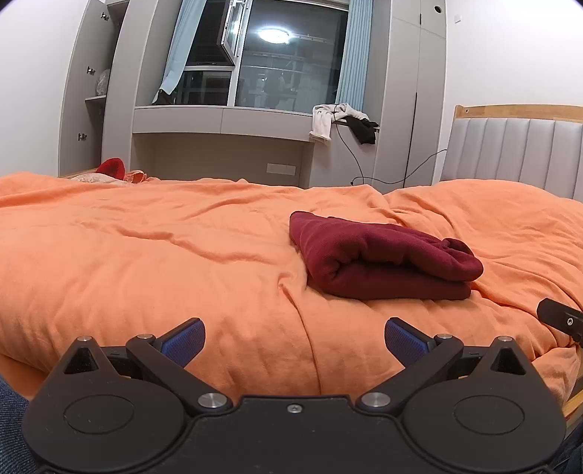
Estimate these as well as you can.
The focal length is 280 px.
Estimate, in the real 3D scene, the distance from the spot at x=473, y=61 to the spot at x=357, y=177.
about 134 cm
depth from camera for the orange duvet @ x=143, y=257
about 26 cm
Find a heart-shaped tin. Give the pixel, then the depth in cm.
I can't find the heart-shaped tin in this picture.
Quick one: depth of the spot at x=394, y=131?
about 191 cm
Give the pixel coordinates of a padded headboard.
x=515, y=153
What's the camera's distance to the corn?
The camera can't see the corn from here.
